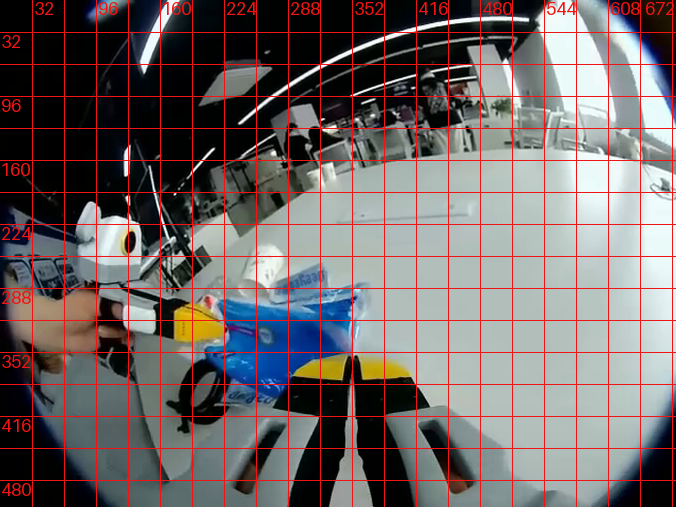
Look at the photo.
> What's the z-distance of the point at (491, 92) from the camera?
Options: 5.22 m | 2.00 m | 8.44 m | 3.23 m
3.23 m
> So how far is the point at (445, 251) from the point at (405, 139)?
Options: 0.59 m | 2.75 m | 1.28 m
2.75 m
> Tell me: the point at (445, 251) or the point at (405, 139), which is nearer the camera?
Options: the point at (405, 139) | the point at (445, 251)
the point at (445, 251)
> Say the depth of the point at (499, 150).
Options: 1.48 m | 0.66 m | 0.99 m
0.66 m
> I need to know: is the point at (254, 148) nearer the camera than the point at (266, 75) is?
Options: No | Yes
No
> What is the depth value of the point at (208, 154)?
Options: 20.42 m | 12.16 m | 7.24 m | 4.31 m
4.31 m
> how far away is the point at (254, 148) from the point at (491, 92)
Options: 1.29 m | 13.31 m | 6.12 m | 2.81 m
6.12 m
